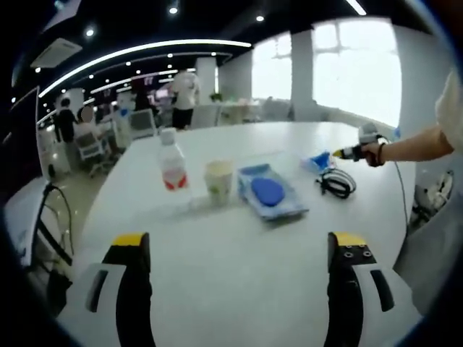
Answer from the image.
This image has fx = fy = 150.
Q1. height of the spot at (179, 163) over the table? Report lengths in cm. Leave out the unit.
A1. 11.1

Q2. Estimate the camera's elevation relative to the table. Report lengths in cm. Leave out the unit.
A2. 22.5

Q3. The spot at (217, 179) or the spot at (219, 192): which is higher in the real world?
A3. spot at (217, 179)

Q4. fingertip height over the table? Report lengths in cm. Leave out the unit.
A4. 12.3

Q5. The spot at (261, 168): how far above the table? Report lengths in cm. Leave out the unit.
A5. 2.1

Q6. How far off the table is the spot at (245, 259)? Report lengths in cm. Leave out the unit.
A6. 0.0

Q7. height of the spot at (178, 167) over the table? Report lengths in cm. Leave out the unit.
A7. 10.6

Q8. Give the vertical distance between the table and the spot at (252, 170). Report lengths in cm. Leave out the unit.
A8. 1.9

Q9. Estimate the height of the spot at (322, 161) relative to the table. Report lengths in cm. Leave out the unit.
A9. 2.1

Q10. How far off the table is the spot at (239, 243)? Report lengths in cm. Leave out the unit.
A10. 0.0

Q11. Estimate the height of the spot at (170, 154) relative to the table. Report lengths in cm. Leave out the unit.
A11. 13.1

